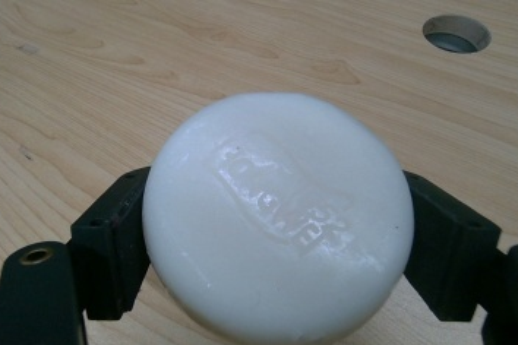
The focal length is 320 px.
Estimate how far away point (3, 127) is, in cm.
24.2
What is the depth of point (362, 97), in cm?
22.8
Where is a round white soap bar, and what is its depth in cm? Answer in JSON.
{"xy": [278, 215], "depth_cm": 7.0}
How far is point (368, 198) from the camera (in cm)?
7.2
